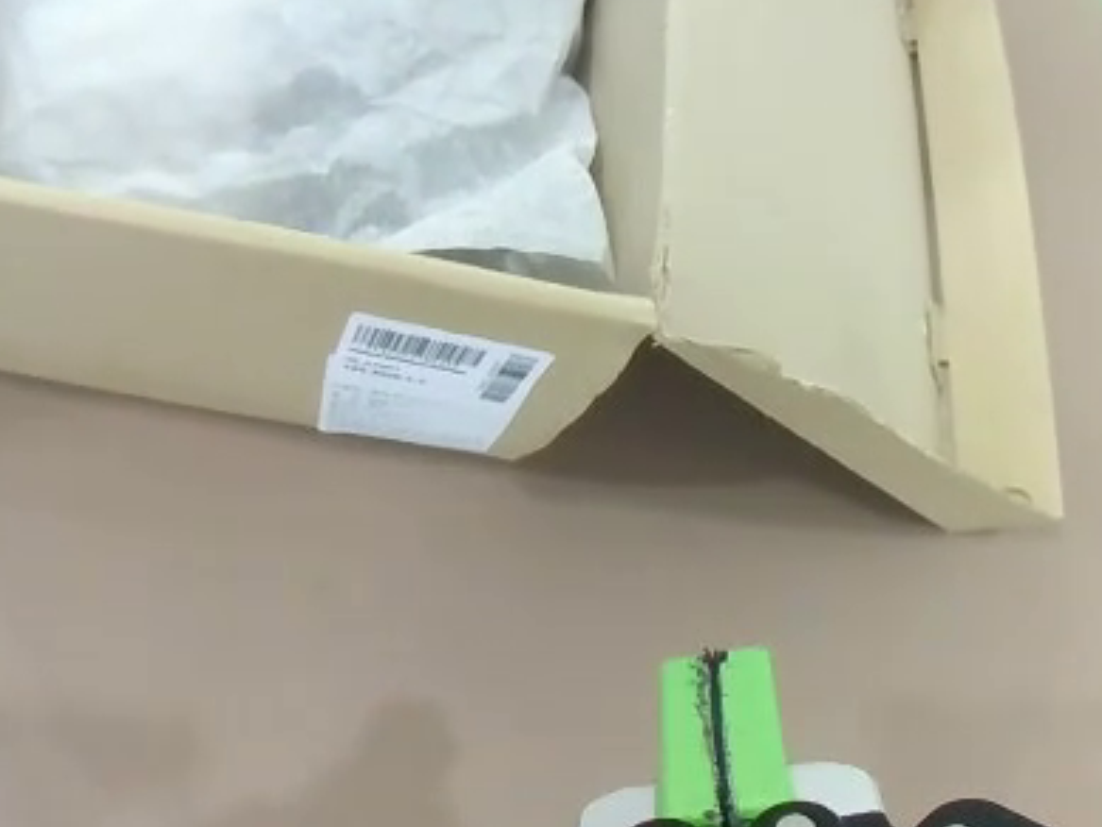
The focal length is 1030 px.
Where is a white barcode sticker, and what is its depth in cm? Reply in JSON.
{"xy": [437, 380], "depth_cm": 25.6}
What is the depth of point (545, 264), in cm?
24.8
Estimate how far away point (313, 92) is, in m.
0.249
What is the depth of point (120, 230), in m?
0.186
